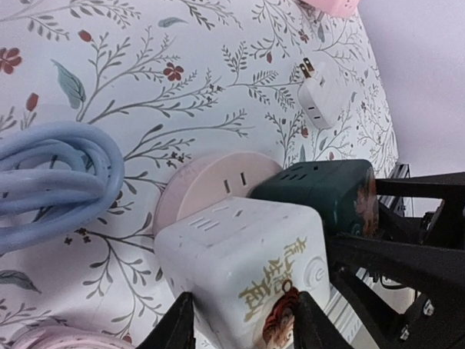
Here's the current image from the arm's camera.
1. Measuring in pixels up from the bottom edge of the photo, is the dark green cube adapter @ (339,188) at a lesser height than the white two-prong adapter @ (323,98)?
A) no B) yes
B
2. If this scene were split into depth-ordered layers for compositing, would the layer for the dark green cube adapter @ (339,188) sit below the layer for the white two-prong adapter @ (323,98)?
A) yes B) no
B
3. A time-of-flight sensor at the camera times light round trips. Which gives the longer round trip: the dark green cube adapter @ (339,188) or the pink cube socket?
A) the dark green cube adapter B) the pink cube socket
B
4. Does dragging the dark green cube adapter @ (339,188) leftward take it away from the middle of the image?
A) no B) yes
A
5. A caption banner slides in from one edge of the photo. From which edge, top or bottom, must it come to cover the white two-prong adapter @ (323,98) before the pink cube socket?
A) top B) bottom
B
